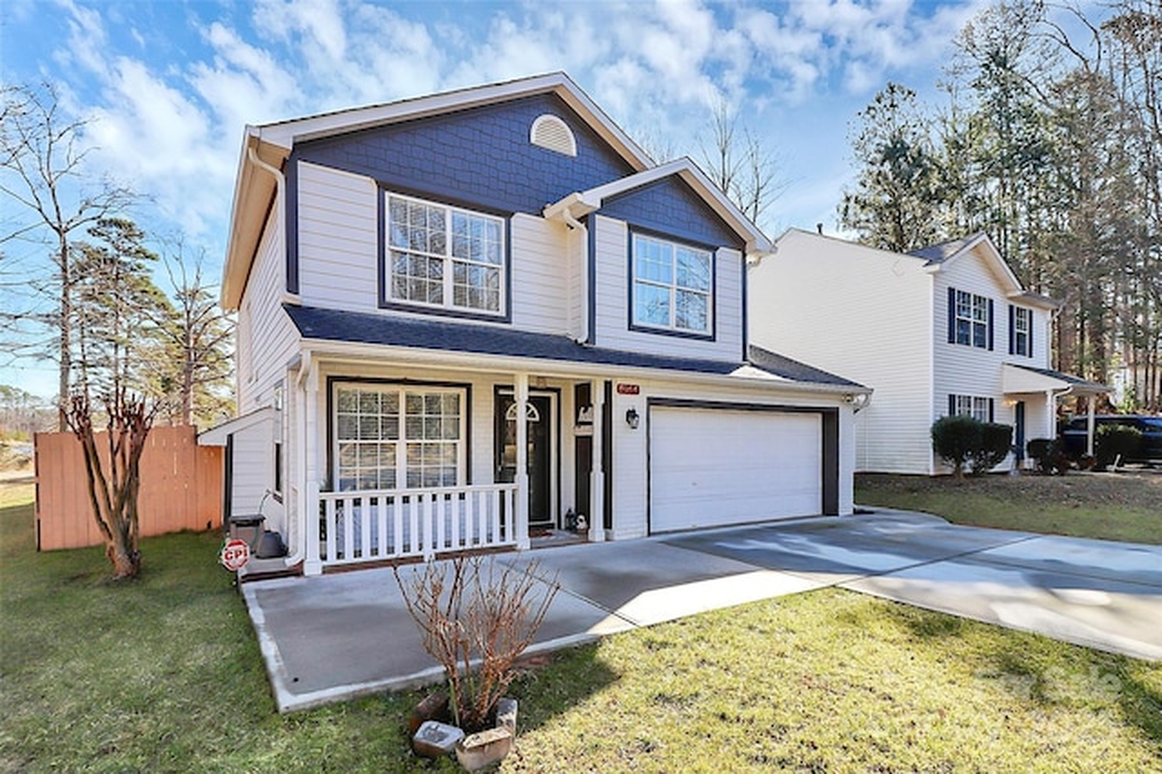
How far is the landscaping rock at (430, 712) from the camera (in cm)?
329.1
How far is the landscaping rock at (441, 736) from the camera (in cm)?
305.0
